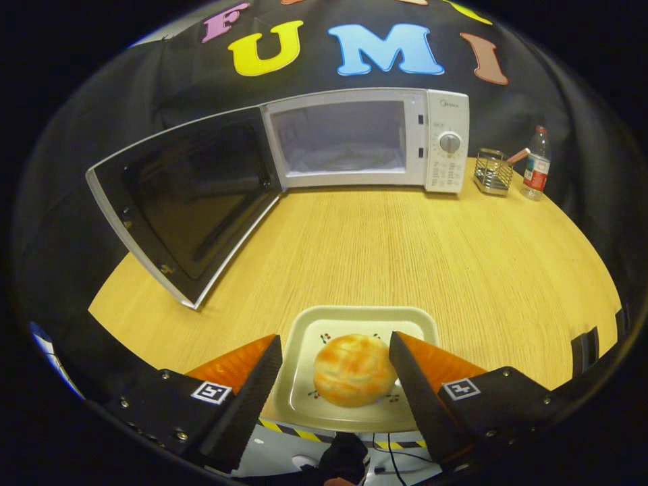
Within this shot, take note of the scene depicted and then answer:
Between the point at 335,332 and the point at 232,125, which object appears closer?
the point at 335,332

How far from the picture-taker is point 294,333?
20.2cm

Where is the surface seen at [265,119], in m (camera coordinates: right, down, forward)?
(-0.114, -0.272, 0.350)

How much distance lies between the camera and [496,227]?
0.29 meters

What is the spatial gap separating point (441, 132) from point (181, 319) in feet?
1.74

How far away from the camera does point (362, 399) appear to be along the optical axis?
0.11 meters

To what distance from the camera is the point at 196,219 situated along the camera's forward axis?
0.850 feet

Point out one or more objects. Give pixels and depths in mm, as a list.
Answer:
- open microwave door [187,202]: 242 mm
- bun [354,370]: 122 mm
- wooden table [410,250]: 286 mm

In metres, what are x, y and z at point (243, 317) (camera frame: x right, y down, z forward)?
(-0.100, 0.103, 0.243)

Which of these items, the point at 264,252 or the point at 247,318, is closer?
the point at 247,318

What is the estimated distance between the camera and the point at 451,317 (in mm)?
192

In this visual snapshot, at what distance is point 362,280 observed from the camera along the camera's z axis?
0.849 feet

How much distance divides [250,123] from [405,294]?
0.40 metres

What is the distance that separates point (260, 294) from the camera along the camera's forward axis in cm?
26.9

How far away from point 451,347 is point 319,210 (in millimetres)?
333

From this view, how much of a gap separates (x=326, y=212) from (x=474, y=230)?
0.863ft

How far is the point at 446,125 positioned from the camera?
278mm
